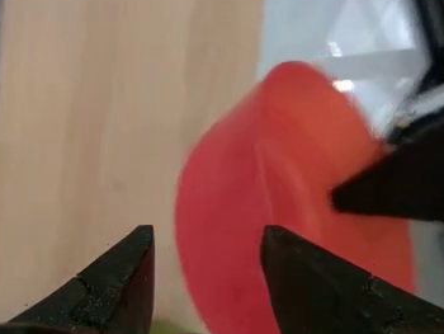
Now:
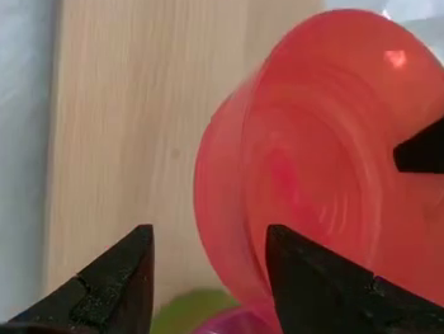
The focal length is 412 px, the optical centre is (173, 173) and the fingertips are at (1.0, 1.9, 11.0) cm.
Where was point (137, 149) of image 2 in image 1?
[78, 180]
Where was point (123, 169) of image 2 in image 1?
[63, 199]
